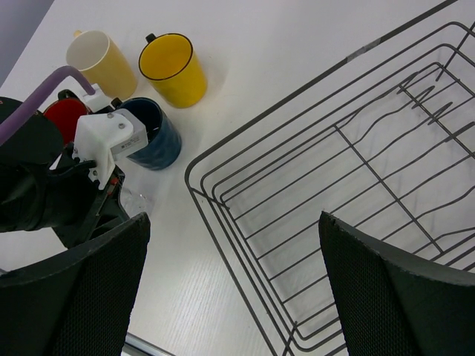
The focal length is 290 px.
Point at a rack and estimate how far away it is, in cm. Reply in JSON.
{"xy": [373, 152], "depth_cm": 39.7}
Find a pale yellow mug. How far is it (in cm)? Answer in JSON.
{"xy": [93, 53], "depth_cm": 48.5}
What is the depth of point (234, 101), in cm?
48.2
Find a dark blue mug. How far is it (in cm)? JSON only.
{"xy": [162, 150], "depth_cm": 42.2}
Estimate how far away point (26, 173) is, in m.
0.192
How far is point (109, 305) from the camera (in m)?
0.102
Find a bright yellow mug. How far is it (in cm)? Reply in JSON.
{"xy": [168, 62], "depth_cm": 48.4}
